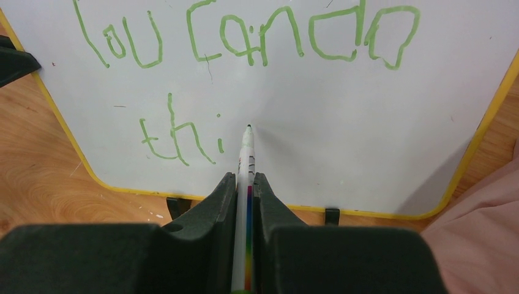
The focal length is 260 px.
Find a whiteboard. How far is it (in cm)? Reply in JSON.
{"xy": [359, 81], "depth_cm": 17.4}
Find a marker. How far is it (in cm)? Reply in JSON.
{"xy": [242, 283], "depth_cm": 9.1}
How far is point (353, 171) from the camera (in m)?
0.219
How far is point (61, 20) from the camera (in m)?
0.186
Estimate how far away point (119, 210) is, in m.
0.307
